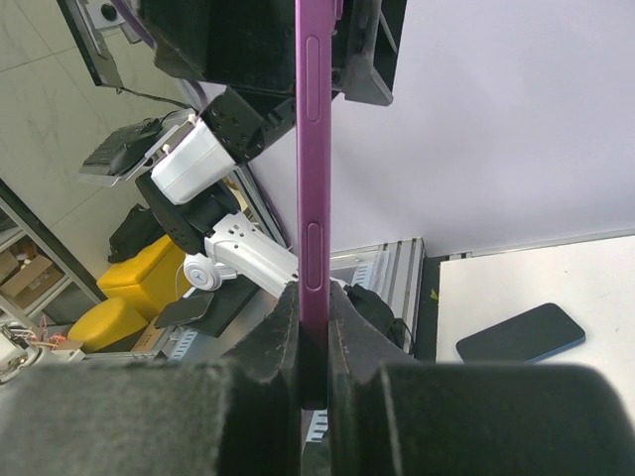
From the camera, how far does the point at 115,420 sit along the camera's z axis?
3.1 cm

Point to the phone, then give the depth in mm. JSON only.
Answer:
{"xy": [314, 149], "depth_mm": 87}

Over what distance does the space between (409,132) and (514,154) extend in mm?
170

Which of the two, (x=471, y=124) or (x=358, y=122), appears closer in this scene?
(x=471, y=124)

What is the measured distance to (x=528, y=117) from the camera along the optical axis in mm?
574

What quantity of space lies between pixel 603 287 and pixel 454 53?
0.384 metres

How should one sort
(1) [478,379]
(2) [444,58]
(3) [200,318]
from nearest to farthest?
(1) [478,379], (2) [444,58], (3) [200,318]

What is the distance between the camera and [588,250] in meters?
0.581

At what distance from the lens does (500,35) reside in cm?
51.8

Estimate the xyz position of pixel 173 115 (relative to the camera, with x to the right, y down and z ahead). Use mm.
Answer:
(-275, -241, 727)

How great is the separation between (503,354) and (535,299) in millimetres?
112

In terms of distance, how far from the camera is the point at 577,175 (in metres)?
0.607

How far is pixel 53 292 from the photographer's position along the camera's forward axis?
7.668 ft

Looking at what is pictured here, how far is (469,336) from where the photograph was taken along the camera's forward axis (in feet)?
1.757

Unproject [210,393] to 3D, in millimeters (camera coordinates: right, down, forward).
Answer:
(-9, 13, 33)

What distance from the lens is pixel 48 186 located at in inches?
86.74

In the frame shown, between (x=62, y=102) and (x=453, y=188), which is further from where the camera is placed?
(x=62, y=102)

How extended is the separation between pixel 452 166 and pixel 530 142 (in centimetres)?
11.9
